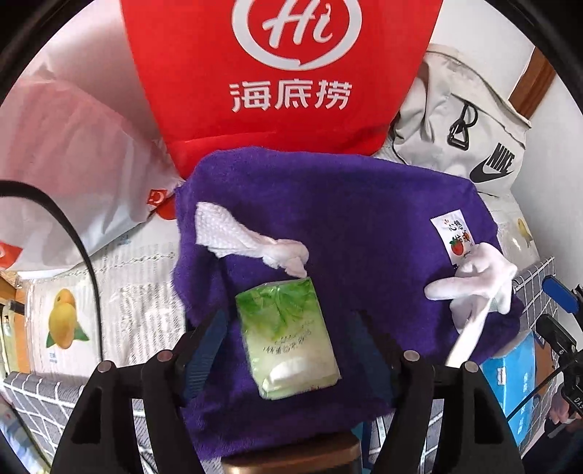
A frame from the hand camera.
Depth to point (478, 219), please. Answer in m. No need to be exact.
0.20 m.

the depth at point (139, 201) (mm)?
170 mm.

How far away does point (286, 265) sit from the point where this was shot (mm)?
156 mm.

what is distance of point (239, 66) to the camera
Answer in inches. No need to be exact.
4 in.

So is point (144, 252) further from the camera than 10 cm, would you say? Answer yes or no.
Yes.

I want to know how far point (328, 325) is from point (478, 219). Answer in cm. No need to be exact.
24 cm.

